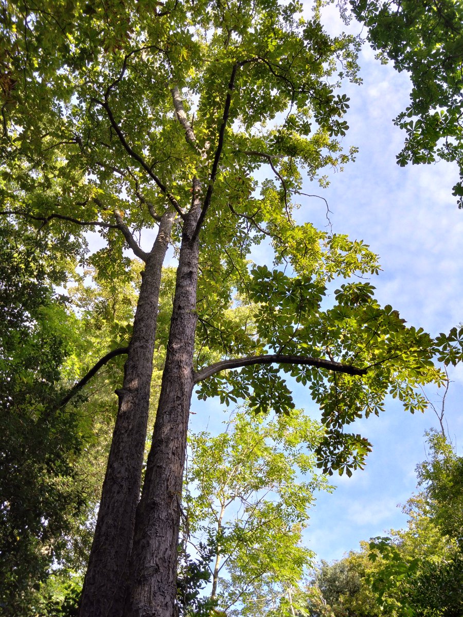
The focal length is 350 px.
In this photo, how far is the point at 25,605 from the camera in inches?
172

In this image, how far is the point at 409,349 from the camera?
2773 millimetres

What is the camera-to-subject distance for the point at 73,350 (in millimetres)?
8273

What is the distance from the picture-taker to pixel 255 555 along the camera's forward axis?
25.7 feet

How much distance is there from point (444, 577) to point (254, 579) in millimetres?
4071

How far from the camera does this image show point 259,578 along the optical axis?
8.61 metres

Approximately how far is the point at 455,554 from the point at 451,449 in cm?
357

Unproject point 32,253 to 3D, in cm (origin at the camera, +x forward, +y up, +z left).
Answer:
(544, 86, 310)

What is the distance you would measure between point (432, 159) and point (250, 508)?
834cm

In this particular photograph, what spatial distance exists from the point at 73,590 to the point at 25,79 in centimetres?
526

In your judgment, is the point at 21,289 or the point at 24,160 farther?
the point at 24,160

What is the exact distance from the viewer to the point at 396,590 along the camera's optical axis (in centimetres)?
645

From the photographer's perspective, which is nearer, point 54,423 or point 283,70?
point 283,70

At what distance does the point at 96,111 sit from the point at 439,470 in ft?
35.8

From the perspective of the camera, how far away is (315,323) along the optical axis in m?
3.29

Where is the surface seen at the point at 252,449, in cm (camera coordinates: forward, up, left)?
(928, -376, -55)

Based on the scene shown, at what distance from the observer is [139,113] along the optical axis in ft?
15.3

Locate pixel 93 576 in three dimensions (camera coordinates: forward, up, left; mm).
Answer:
(2498, -1919, 990)

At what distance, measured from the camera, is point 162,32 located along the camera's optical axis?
4.00 metres

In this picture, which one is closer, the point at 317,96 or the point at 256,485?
the point at 317,96

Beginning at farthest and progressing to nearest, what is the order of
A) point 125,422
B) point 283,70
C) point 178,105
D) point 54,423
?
point 178,105 → point 54,423 → point 283,70 → point 125,422

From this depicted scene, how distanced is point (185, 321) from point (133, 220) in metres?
4.79

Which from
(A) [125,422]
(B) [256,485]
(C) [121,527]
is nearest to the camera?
(C) [121,527]
